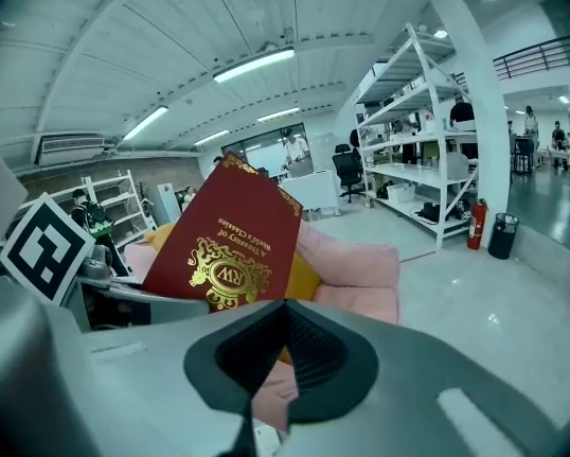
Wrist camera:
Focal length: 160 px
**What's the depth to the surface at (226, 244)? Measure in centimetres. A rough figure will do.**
19 cm

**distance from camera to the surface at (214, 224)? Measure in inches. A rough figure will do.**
7 in

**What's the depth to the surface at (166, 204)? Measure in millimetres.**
3713 mm

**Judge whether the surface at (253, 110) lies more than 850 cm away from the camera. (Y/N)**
N

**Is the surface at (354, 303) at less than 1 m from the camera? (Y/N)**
Y

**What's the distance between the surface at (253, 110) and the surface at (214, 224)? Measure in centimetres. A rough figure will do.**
471 cm

